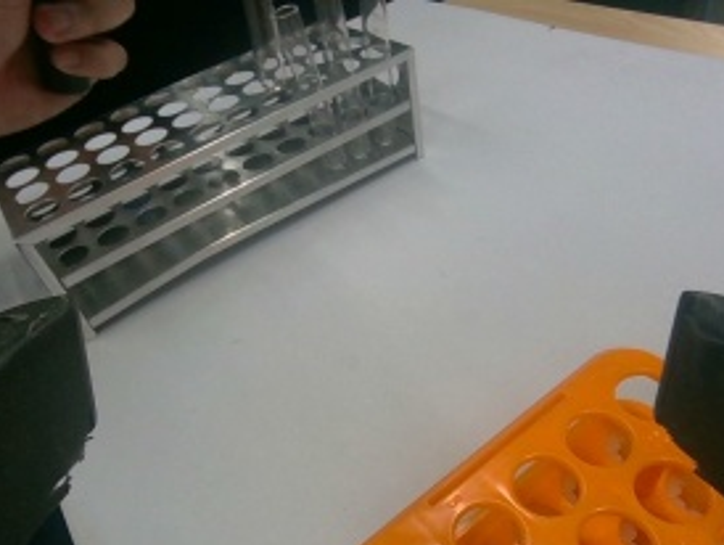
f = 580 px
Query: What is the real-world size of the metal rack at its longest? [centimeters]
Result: Approximately 24.2 cm
